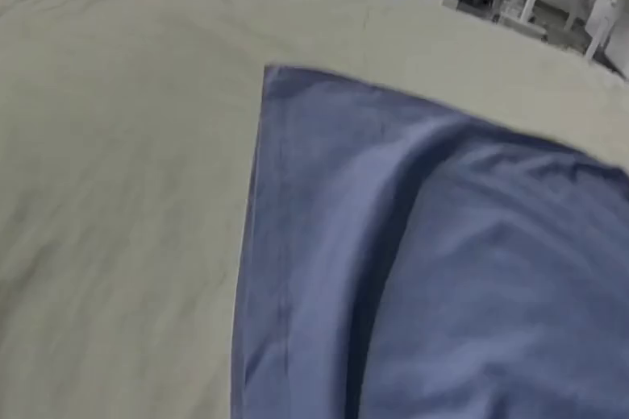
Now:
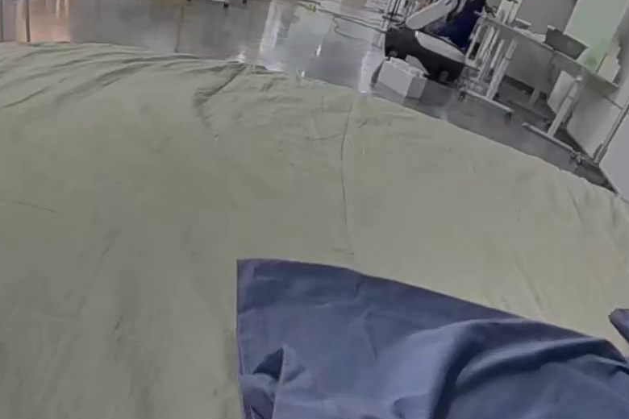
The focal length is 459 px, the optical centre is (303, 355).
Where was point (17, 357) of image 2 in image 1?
[53, 163]
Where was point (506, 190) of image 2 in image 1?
[531, 68]
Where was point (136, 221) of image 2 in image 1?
[167, 71]
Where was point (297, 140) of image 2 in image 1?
[320, 19]
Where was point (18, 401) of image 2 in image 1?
[52, 191]
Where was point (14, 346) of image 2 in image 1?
[51, 157]
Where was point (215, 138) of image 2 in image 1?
[240, 18]
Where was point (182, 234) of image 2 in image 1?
[210, 77]
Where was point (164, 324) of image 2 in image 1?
[193, 133]
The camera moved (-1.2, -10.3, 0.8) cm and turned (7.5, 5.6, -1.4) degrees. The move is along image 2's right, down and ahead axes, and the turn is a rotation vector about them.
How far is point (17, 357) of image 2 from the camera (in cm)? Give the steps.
Match in image 1: (53, 163)
Lens distortion: too large to triangulate
Depth ≈ 25.9 cm
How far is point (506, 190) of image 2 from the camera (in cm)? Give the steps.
Match in image 1: (531, 68)
Lens distortion: too large to triangulate
Depth ≈ 65.8 cm
